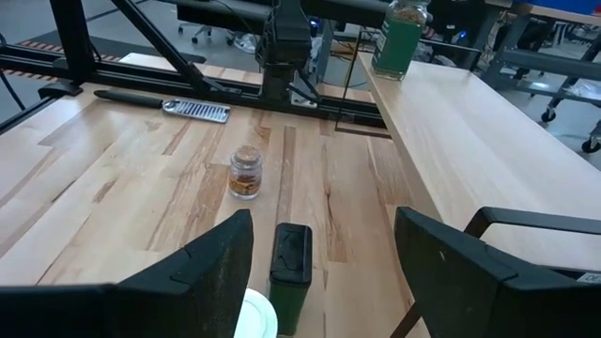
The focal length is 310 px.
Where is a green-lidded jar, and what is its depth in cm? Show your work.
Position in the image: (406, 19)
Edges: (381, 31), (417, 42)
Size in pixels = sqrt((417 - 381)^2 + (42 - 31)^2) = 38 px
Real size: about 4.6 cm
Depth = focal length * real size / size in pixels = 310 * 4.6 / 38 = 37.5 cm
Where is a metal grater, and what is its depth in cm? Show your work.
Position in the image: (201, 111)
Edges: (162, 104), (228, 115)
Size in pixels = sqrt((228 - 162)^2 + (115 - 104)^2) = 67 px
Real size: about 11.8 cm
Depth = focal length * real size / size in pixels = 310 * 11.8 / 67 = 54.6 cm
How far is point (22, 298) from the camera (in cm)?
3.5
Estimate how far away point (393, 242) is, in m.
0.376
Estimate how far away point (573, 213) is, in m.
0.228
